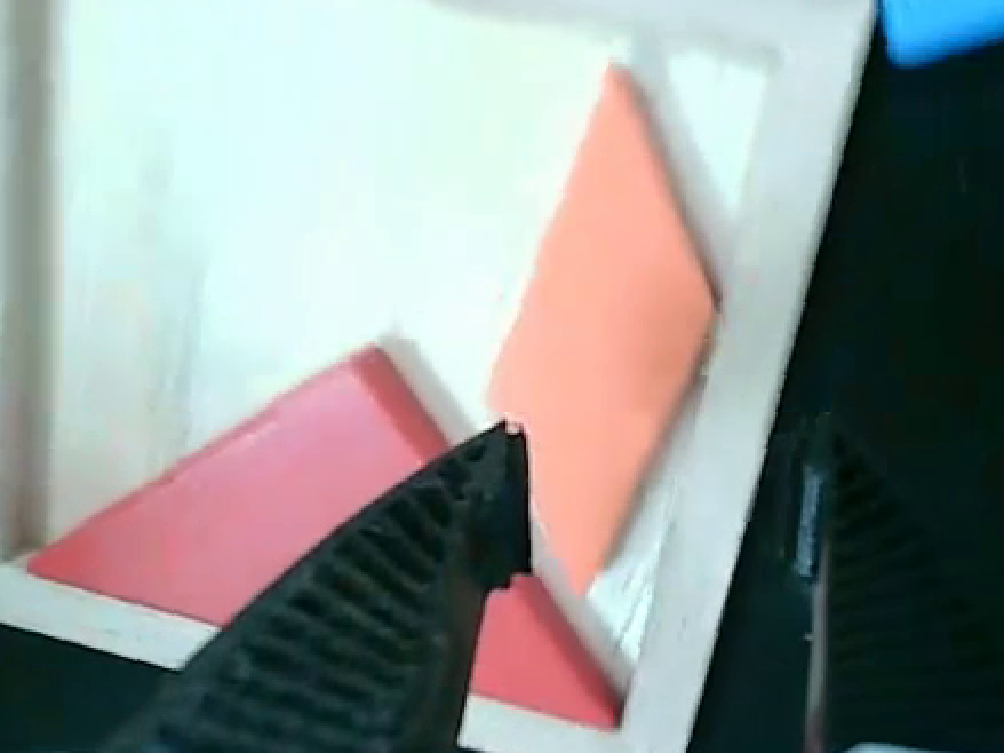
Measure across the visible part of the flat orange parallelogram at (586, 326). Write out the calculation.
Actual size ≈ 2.8 cm
Edges: (519, 301), (699, 370)
Apparent size = √((699 − 519)² + (370 − 301)²) = 193 px
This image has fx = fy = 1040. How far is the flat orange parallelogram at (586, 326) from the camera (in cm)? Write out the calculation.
Depth = focal length × actual size ÷ apparent size = 1040 × 2.8 ÷ 193 = 15.1 cm
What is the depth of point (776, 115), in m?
0.14
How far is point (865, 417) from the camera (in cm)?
15.0
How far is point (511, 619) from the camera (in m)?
0.16
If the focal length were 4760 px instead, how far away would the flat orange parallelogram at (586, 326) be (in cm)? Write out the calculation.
Depth = focal length × actual size ÷ apparent size = 4760 × 2.8 ÷ 193 = 69.1 cm
